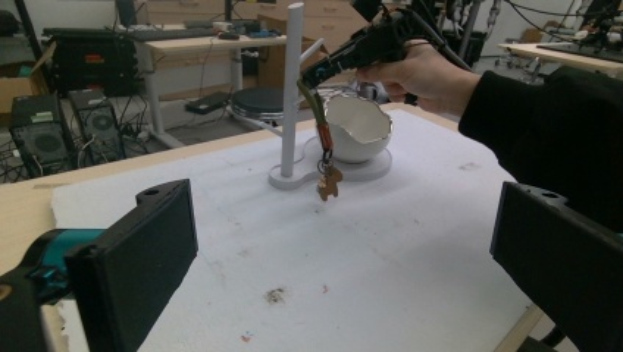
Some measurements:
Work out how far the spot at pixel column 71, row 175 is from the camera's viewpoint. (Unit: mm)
Looks like 531 millimetres.
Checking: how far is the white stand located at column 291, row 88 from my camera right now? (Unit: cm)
Its depth is about 44.5 centimetres.
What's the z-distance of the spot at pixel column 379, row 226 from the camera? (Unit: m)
I'd say 0.453 metres.
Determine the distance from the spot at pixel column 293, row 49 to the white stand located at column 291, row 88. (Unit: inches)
Straight line: 2.1 inches.
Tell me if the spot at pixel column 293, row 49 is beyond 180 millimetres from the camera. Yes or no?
Yes.
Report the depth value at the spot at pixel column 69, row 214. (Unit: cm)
It's 42.3 centimetres away.
